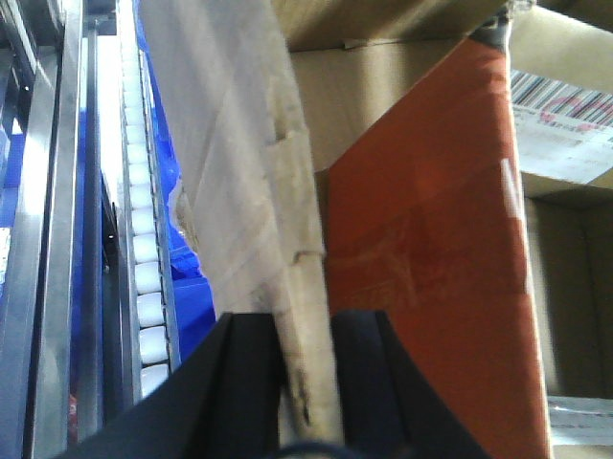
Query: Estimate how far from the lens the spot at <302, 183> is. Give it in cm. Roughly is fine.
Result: 9 cm
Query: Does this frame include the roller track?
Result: yes
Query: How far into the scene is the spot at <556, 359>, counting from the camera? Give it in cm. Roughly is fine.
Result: 32 cm
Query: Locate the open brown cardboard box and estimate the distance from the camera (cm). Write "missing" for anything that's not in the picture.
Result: <240, 143>, 11 cm
